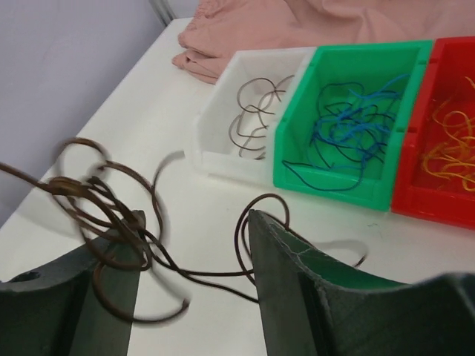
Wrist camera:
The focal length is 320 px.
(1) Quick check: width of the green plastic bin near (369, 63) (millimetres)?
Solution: A grasp on the green plastic bin near (369, 63) requires a jaw opening of about 120 mm.
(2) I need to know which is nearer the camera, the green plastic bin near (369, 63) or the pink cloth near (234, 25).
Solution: Of the green plastic bin near (369, 63) and the pink cloth near (234, 25), nearest the camera position is the green plastic bin.
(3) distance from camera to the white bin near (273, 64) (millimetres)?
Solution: From the look of it, the white bin near (273, 64) is 445 mm from the camera.
